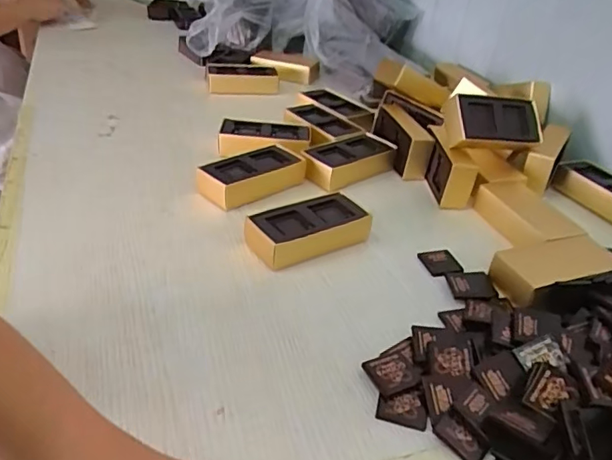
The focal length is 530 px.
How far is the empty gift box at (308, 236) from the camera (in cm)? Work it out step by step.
Opposite edges: (249, 248), (368, 212)
Actual size ≈ 12.0 cm
Size in the image = sqrt((368 - 249)^2 + (248 - 212)^2) = 124 px
Distance = focal length * actual size / size in the image = 530 * 12.0 / 124 = 51.3 cm
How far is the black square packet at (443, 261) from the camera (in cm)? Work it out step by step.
Opposite edges: (417, 254), (463, 271)
Actual size ≈ 4.8 cm
Size in the image = sqrt((463 - 417)^2 + (271 - 254)^2) = 49 px
Distance = focal length * actual size / size in the image = 530 * 4.8 / 49 = 51.9 cm
